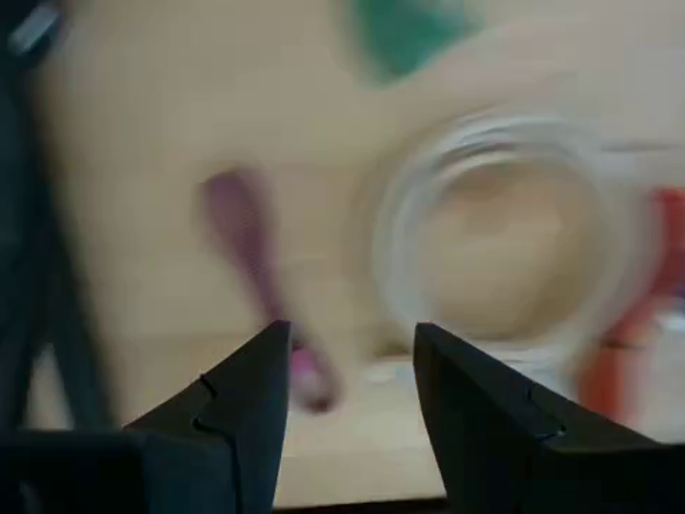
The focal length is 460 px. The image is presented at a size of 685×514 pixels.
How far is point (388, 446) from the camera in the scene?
1.013ft

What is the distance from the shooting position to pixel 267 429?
77 mm

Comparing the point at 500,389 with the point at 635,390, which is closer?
the point at 500,389

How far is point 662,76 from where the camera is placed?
238mm

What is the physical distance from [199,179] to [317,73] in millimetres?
77

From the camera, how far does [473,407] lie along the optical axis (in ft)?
0.25

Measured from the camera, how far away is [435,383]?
91mm

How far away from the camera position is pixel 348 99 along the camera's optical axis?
223mm

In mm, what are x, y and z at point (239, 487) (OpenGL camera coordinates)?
(-14, -31, -60)

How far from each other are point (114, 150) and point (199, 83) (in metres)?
0.05

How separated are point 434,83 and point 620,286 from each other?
0.16 metres

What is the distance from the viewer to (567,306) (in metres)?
0.28

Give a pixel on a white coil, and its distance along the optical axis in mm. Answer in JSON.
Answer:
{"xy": [504, 227], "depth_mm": 258}

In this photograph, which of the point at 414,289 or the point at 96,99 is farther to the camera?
the point at 414,289

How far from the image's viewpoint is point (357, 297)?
26.3 centimetres

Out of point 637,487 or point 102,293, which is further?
point 102,293

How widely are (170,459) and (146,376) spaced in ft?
0.84

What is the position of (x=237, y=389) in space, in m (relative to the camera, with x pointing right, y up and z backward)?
(-0.016, -0.020, -0.070)

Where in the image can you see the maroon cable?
(254, 271)
